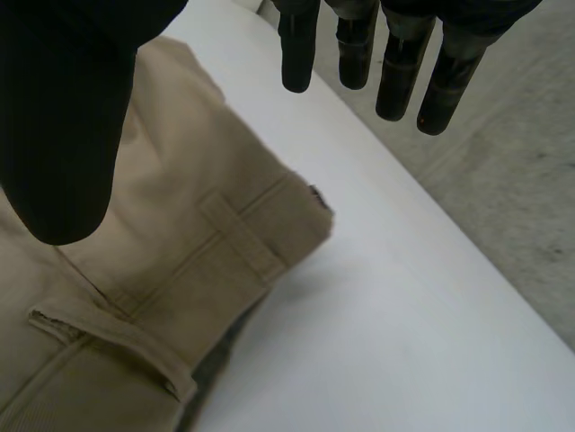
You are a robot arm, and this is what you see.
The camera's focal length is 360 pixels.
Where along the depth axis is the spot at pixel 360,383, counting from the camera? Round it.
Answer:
0.23 meters
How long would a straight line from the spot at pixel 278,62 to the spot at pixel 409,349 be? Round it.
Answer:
0.56 meters
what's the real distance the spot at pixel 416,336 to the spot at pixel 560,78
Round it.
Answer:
0.43 meters
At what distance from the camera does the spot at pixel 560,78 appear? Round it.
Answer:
0.48 meters
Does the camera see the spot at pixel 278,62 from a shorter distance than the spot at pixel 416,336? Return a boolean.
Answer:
False
